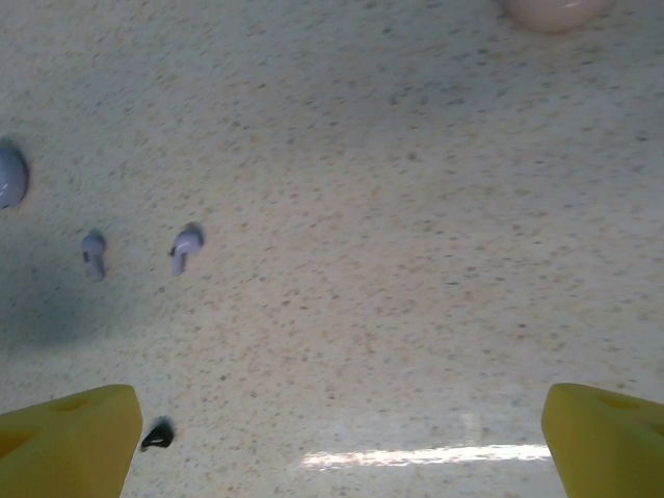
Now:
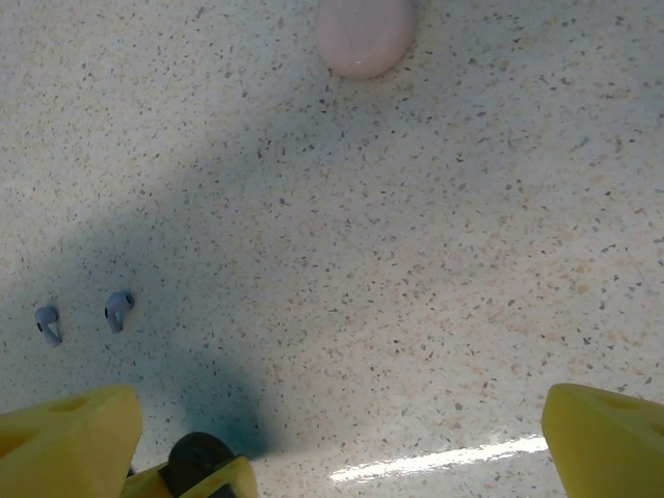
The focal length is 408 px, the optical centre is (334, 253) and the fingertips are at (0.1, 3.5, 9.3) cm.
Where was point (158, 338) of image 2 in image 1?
[227, 287]
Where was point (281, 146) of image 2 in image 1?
[422, 94]
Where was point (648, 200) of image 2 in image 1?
out of view
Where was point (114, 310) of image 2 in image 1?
[182, 251]
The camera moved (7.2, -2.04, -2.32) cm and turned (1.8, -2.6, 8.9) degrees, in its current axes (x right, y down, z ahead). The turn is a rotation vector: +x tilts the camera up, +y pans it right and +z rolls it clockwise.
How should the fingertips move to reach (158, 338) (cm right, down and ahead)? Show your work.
Same point in image 1: (227, 287)
Lens distortion: small
Corrected for the turn = (227, 287) rotated by (-1.8, 2.6, -8.9) degrees = (254, 314)
Parallax in x = 254 - 158 = 96 px
Pixels from centre = 254 - 334 = -80 px
Depth = (focal length * move right - pixels from centre * move ahead) / parallax = (408 * 7.2 - (-80) * (-2.32)) / 96 = (2937.6 - 185.6) / 96 = 2752 / 96 = 28.7 cm
Right of the camera = (x - centre x) * depth / focal length = (158 - 334) * 28.7 / 408 = -12.4 cm
Down from the camera = (y - centre y) * depth / focal length = (338 - 253) * 28.7 / 408 = 6.0 cm
Offset = (right, down, depth) - fingertips = (-12.4, 6.0, 28.7) - (0.1, 3.5, 9.3) = (-12.5, 2.5, 19.4) cm
Is that point where the fingertips would close? no
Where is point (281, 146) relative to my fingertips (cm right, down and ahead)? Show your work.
Same point in image 1: (422, 94)
Lens distortion: small
Corrected for the turn = (422, 94) rotated by (-1.8, 2.6, -8.9) degrees = (416, 94)
Parallax in x = 416 - 281 = 135 px
Pixels from centre = 416 - 334 = 82 px
Depth = (focal length * move right - pixels from centre * move ahead) / parallax = (408 * 7.2 - 82 * (-2.32)) / 135 = (2937.6 - (-190.24)) / 135 = 3127.84 / 135 = 23.2 cm
Right of the camera = (x - centre x) * depth / focal length = (281 - 334) * 23.2 / 408 = -3.0 cm
Down from the camera = (y - centre y) * depth / focal length = (146 - 253) * 23.2 / 408 = -6.1 cm
Offset = (right, down, depth) - fingertips = (-3.0, -6.1, 23.2) - (0.1, 3.5, 9.3) = (-3.1, -9.6, 13.9) cm
Is that point where the fingertips would close? no
